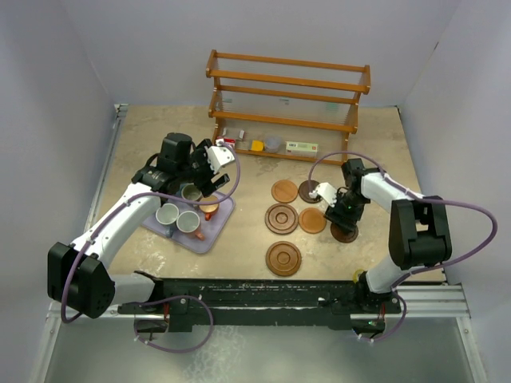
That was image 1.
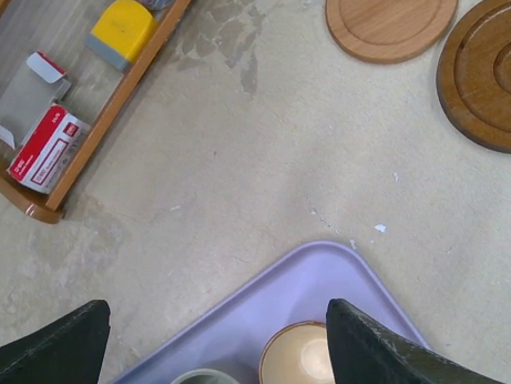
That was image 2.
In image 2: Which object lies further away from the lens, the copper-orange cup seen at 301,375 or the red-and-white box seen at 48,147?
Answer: the red-and-white box
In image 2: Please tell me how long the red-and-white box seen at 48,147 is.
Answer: 2.8 inches
